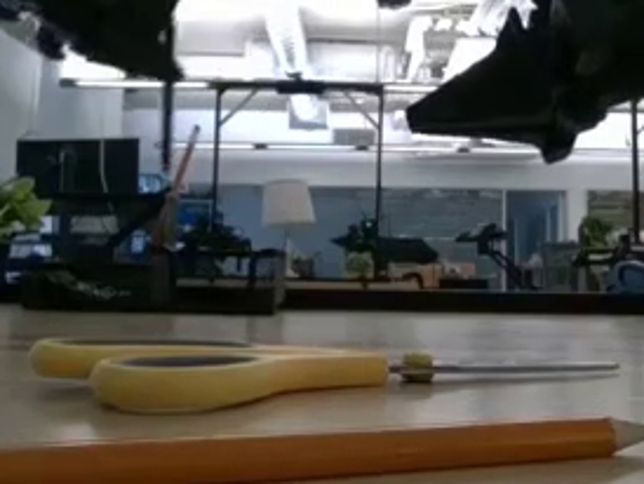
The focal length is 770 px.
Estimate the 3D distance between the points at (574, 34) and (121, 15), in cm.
36.7
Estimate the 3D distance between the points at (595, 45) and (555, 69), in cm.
5.8
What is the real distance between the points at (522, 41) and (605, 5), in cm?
6.5
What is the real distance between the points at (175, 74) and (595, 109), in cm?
39.7
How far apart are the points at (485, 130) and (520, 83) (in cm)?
3.3
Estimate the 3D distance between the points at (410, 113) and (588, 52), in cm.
11.9
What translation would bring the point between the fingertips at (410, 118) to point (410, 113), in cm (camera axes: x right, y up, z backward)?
0.0, 0.2, 0.4
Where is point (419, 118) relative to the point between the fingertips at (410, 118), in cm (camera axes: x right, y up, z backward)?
0.5, -0.1, 0.7
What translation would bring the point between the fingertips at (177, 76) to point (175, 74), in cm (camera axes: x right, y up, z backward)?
0.0, 0.0, 1.1
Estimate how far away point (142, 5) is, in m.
0.564
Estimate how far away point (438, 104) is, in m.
0.417
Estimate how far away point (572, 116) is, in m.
0.468
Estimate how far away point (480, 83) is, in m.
0.411
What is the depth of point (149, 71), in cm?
65.6
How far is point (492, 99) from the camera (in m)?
0.405
